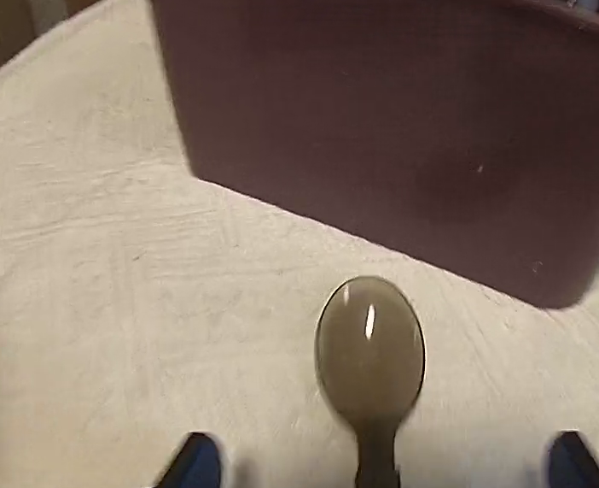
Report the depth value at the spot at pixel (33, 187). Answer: ~24 centimetres.
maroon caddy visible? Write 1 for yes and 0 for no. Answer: 1
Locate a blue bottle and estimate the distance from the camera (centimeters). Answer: I can't tell, because I don't see any blue bottle.
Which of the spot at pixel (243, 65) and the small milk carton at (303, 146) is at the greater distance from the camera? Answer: I'd need a view that shows the small milk carton, and this one doesn't.
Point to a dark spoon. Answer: (377, 402)
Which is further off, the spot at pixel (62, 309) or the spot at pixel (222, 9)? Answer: The spot at pixel (62, 309).
